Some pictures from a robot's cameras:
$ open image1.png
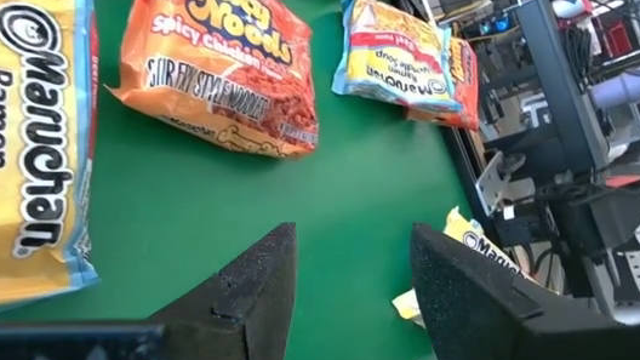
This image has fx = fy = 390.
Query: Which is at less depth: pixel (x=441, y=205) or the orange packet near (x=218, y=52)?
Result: the orange packet near (x=218, y=52)
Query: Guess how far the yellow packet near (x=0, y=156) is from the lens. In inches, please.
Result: roughly 5.2 in
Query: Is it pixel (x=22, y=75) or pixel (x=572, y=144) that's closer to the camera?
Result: pixel (x=22, y=75)
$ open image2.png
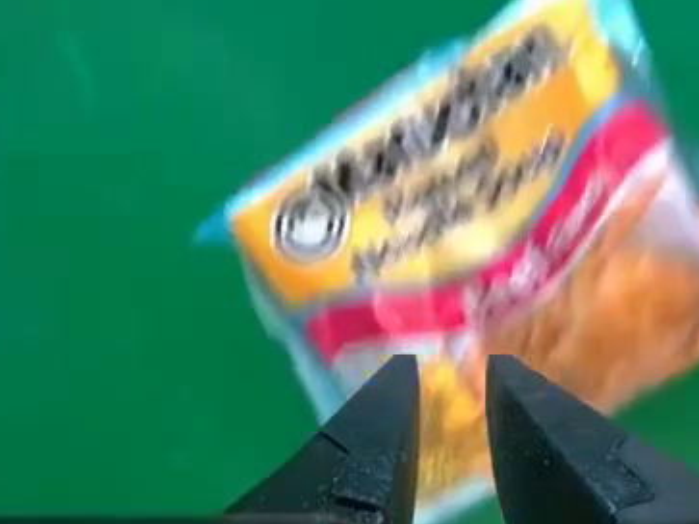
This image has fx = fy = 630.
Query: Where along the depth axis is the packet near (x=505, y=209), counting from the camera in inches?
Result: roughly 6.7 in
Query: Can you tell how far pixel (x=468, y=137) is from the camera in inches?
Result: roughly 6.9 in
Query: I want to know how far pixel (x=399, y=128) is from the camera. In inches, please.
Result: roughly 7.1 in
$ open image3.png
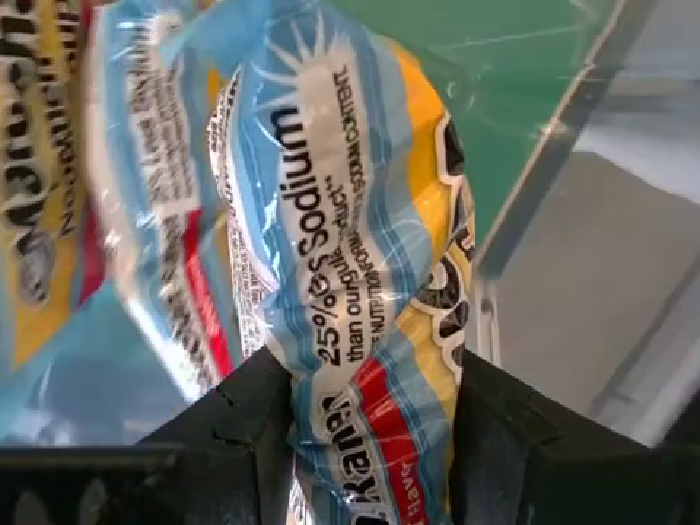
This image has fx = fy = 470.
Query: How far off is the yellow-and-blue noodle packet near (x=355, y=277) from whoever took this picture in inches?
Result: roughly 2.7 in
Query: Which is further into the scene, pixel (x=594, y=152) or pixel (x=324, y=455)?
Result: pixel (x=594, y=152)
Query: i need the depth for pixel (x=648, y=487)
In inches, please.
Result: roughly 1.6 in
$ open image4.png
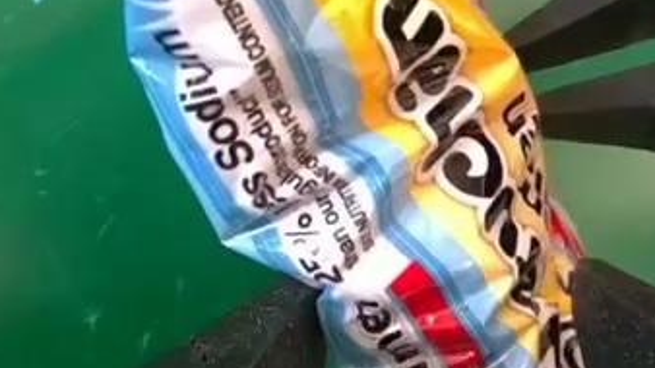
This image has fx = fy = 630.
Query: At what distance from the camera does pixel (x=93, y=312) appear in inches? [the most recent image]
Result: roughly 4.3 in
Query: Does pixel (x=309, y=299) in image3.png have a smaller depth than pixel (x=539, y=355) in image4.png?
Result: yes
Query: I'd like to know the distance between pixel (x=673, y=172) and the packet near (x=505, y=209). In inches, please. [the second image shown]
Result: roughly 1.8 in
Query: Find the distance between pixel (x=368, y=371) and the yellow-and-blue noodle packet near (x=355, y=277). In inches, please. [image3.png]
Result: roughly 0.6 in
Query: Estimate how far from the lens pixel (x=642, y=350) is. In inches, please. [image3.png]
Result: roughly 16.5 in
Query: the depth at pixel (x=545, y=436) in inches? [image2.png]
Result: roughly 2.8 in
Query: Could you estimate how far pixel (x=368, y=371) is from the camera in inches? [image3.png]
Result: roughly 2.8 in
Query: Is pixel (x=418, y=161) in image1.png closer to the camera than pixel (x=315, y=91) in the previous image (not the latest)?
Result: no
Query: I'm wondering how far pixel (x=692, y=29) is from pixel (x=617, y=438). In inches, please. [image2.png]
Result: roughly 6.5 in
